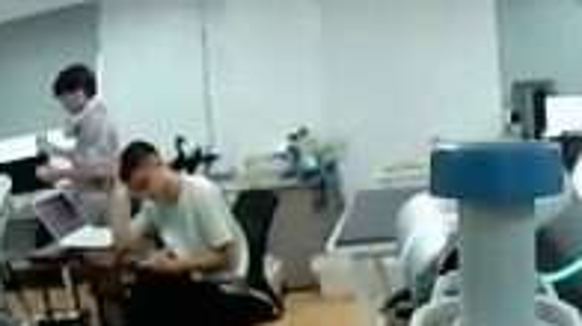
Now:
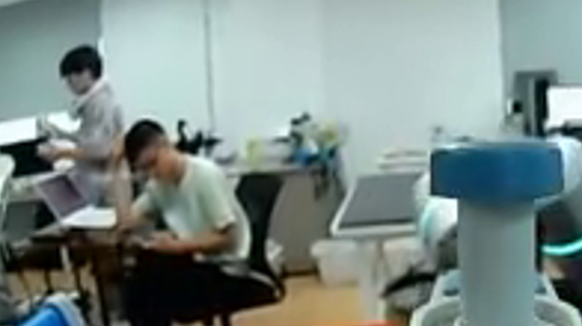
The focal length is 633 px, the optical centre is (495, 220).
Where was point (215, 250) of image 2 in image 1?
[213, 269]
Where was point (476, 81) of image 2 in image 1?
[474, 91]
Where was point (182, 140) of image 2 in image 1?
[180, 158]
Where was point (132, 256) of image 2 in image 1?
[130, 274]
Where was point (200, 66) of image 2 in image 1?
[198, 81]
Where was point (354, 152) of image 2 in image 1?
[353, 166]
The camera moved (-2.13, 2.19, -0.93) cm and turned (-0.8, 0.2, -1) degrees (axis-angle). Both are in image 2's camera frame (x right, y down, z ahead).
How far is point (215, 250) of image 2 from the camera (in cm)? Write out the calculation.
Match in image 1: (213, 269)
Lens distortion: too large to triangulate
Estimated depth ~ 237.5 cm
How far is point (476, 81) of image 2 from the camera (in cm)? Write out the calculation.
Match in image 1: (474, 91)
Lens distortion: small
Corrected for the turn = (474, 91) rotated by (0.8, -0.2, 1) degrees = (474, 81)
Disparity in x = 474 - 476 = -2 px, too small to triangulate
Estimated depth ~ 553.9 cm
